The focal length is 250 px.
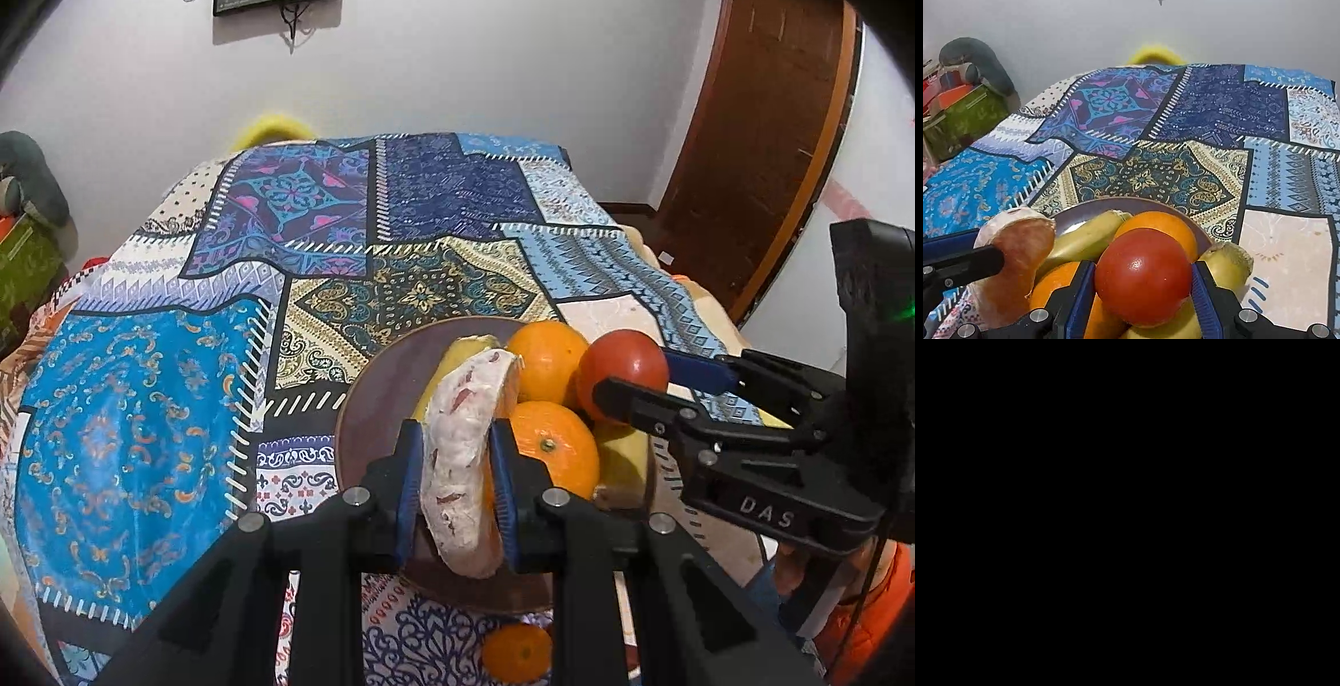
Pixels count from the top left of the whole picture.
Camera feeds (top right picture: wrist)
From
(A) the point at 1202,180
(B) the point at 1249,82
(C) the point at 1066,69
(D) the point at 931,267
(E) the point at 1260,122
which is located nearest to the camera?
(D) the point at 931,267

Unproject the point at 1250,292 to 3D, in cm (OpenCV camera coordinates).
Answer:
(9.0, 9.0, 15.8)

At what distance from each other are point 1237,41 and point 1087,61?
77.1 centimetres

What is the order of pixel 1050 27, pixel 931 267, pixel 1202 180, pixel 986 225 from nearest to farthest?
pixel 931 267
pixel 986 225
pixel 1202 180
pixel 1050 27

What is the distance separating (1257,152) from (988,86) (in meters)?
1.553

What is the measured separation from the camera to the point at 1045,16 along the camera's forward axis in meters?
1.137

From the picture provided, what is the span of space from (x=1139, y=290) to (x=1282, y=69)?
19.74 inches

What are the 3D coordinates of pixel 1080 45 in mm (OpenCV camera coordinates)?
(-275, -669, 1219)

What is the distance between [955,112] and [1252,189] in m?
1.471

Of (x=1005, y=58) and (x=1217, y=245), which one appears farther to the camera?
(x=1005, y=58)

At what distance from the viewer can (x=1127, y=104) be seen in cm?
44.7

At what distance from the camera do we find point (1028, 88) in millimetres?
1433

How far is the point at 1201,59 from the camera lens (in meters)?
1.129

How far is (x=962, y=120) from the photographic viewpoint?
3.903 feet

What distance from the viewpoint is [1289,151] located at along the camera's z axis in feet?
0.960

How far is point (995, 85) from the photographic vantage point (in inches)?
52.60

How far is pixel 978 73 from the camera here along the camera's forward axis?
1257 millimetres

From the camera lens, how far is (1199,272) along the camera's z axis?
10.1cm

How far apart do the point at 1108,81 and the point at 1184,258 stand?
1.510ft

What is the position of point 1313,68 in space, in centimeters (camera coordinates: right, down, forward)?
(89.7, -55.2, 95.5)

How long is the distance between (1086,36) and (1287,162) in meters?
1.216

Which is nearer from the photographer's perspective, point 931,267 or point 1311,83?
point 931,267

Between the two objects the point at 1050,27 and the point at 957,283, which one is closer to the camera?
the point at 957,283
